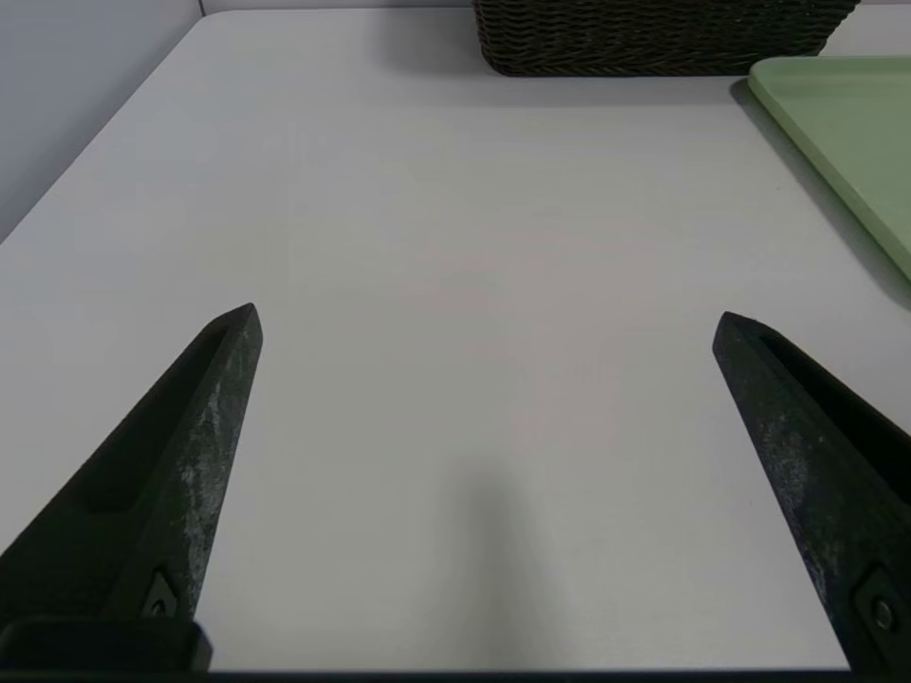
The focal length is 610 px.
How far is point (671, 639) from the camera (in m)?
0.167
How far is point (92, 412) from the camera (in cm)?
22.9
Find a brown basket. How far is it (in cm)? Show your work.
Position in the image: (547, 36)
Edges: (480, 37), (827, 37)
Apparent size = 827 - 480 = 347 px
True size ~ 23.7 cm
Depth = focal length * true size / apparent size = 610 * 23.7 / 347 = 41.7 cm
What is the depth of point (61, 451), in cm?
21.7
